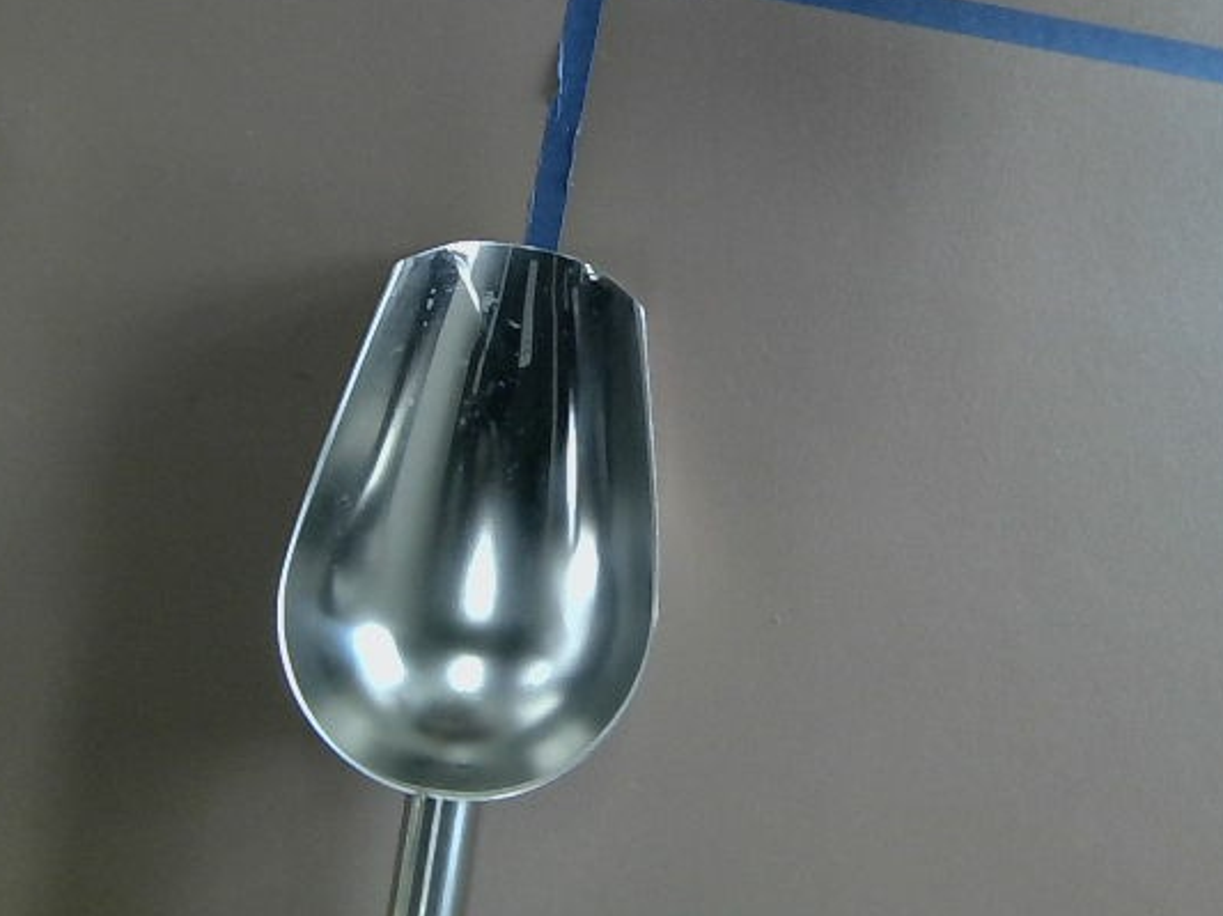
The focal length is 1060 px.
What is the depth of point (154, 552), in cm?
31.5
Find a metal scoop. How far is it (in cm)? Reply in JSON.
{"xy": [469, 588], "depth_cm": 28.8}
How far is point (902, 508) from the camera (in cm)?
32.2
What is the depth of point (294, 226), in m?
0.31
